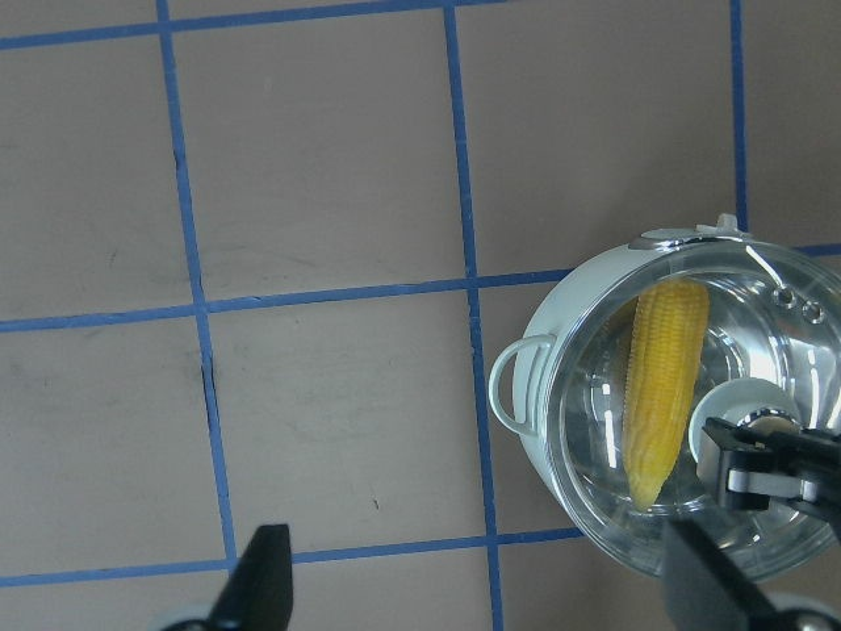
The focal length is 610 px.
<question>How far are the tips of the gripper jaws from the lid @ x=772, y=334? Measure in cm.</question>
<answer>40.8 cm</answer>
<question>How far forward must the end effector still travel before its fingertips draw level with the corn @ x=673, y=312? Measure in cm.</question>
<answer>29.0 cm</answer>
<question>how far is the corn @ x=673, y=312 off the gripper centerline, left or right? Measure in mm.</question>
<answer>170 mm to the right</answer>
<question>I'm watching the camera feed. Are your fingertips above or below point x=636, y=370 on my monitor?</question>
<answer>below</answer>
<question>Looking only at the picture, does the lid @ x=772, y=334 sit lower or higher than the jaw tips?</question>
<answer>higher</answer>
